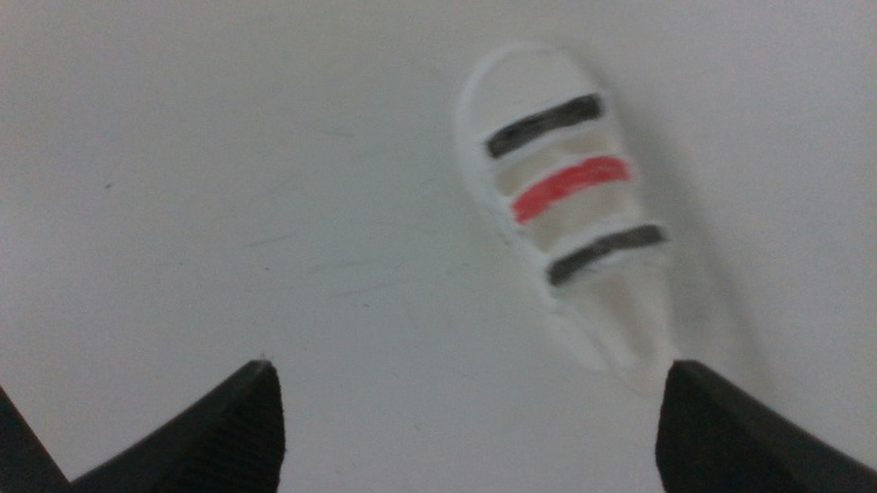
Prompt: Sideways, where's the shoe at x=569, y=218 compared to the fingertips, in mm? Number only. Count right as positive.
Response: 36

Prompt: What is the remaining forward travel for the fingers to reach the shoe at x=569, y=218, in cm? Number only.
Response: 8.8

